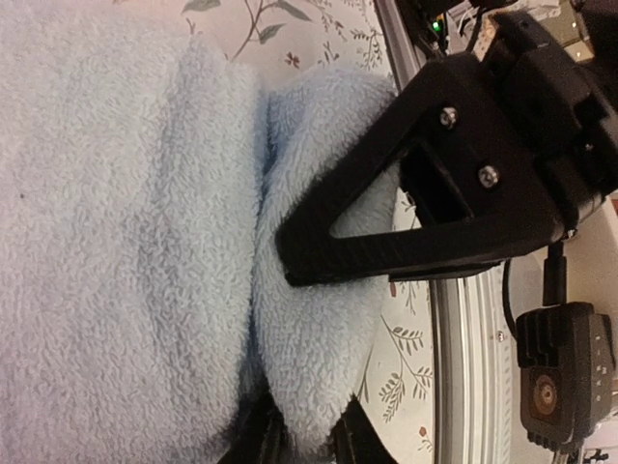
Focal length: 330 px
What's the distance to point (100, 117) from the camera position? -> Point (100, 117) appears at a camera distance of 8.0 cm.
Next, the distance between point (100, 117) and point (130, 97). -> The straight-line distance between point (100, 117) and point (130, 97) is 1.2 cm.
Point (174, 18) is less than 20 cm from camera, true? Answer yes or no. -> Yes.
